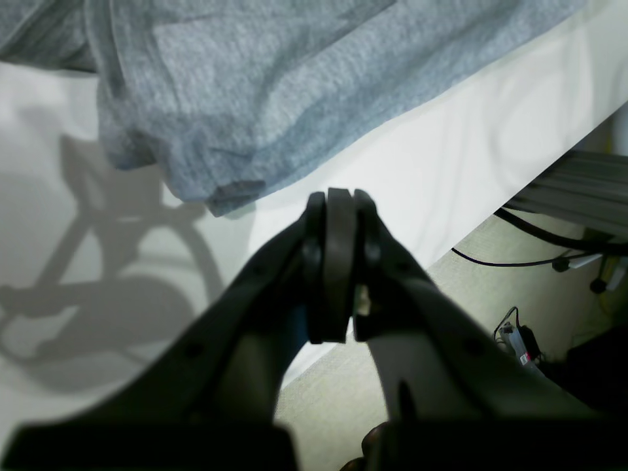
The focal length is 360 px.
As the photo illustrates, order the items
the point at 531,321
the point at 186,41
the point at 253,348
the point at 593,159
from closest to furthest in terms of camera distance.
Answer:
the point at 253,348, the point at 186,41, the point at 593,159, the point at 531,321

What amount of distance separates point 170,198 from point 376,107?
0.132 metres

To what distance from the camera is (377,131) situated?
246 mm

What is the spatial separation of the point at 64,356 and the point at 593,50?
1.540ft

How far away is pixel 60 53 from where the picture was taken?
164 mm

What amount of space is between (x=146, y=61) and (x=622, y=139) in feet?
3.251

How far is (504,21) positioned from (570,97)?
5.70 inches

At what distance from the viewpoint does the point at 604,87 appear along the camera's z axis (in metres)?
0.319

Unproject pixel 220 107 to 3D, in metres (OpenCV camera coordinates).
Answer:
(-0.042, -0.057, 0.162)

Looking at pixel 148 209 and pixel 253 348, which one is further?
pixel 148 209

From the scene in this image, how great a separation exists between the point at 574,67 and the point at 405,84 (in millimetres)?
201

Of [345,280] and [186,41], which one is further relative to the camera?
[186,41]

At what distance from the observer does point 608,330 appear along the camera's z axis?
2.455 metres

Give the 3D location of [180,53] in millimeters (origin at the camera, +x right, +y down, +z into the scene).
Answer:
(-58, -80, 160)

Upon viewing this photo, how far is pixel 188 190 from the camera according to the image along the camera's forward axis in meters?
0.175

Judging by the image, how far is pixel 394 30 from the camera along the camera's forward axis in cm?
18.6

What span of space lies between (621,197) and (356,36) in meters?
0.359

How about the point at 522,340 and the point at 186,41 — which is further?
the point at 522,340

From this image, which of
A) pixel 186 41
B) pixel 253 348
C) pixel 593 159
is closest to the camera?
pixel 253 348

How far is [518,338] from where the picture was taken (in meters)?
2.150

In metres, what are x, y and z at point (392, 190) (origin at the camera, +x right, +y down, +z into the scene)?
(0.060, -0.034, 0.265)

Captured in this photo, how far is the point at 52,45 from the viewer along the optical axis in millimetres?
161

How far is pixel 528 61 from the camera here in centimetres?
27.5
